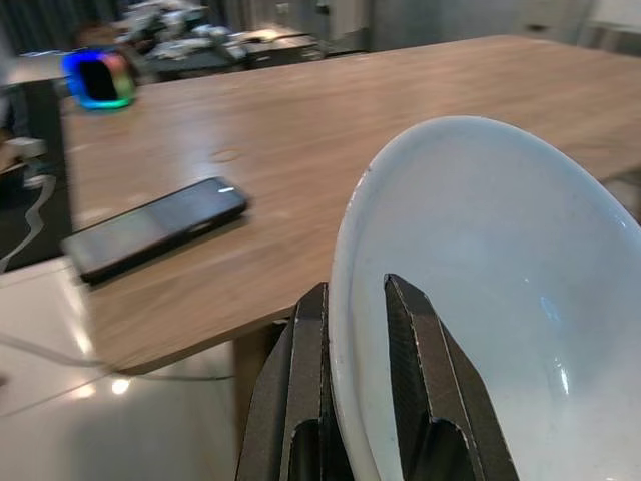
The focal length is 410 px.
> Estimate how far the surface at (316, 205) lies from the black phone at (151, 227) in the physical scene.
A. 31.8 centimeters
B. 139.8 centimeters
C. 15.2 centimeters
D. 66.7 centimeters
C.
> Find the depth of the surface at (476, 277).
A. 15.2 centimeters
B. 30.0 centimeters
A.
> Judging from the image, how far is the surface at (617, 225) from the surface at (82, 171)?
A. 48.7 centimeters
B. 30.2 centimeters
A.
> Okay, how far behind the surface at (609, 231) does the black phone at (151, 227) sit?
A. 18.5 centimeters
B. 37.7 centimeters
A.
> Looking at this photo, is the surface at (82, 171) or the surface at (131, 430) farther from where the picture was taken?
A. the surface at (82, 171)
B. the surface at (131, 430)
B.
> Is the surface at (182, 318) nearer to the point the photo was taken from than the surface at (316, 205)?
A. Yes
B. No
A.
